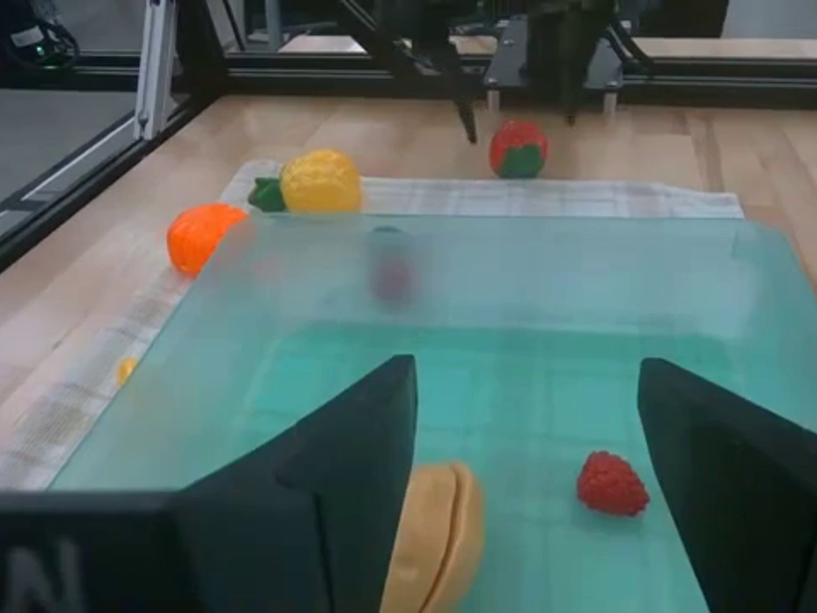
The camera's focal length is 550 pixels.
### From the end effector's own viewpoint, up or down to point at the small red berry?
Down

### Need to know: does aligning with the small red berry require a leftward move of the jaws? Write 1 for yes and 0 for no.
0

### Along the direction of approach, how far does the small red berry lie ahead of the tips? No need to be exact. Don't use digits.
Eight centimetres

